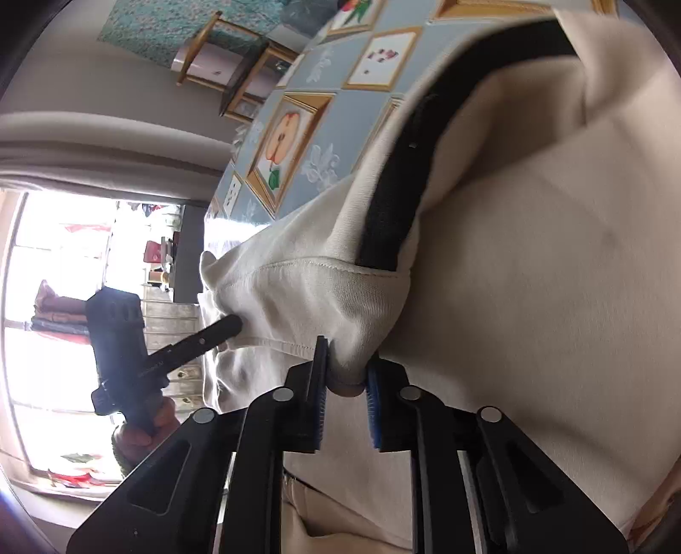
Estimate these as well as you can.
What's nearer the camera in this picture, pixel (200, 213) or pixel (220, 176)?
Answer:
pixel (200, 213)
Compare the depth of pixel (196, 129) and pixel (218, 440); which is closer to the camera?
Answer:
pixel (218, 440)
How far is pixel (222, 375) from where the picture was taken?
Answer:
~0.245 metres
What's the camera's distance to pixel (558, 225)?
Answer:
~0.064 metres
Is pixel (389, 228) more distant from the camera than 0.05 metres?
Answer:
yes
